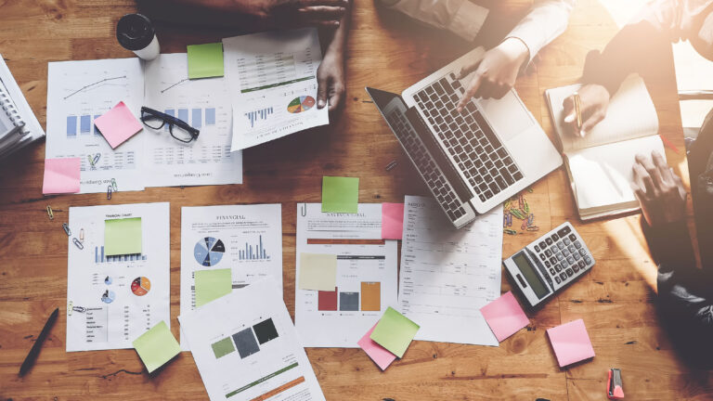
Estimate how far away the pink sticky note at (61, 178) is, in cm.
117.7
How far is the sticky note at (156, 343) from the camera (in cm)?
113.7
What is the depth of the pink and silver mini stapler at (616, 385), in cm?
114.4
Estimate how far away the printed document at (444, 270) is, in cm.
117.4
